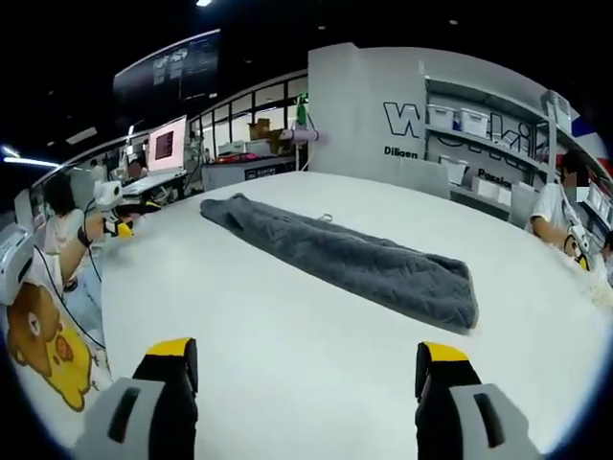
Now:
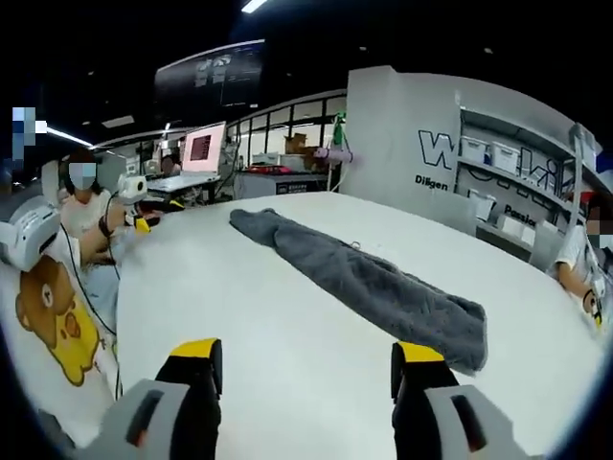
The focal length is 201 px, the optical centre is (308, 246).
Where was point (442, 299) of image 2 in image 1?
[423, 261]
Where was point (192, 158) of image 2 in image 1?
[157, 157]
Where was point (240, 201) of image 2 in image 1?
[210, 192]
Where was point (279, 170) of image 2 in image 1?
[246, 157]
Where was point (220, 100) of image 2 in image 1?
[179, 94]
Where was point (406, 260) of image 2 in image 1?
[380, 226]
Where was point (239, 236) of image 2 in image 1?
[212, 226]
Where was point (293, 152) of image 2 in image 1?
[258, 138]
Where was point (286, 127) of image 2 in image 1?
[249, 115]
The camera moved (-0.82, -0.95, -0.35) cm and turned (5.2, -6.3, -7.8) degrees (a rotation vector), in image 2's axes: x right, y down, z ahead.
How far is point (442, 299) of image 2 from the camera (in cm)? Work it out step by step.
Same point in image 1: (423, 261)
Lens distortion: too large to triangulate
Depth: about 27.3 cm
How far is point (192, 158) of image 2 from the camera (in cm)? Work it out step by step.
Same point in image 1: (157, 157)
Lens distortion: too large to triangulate
Depth: about 80.1 cm
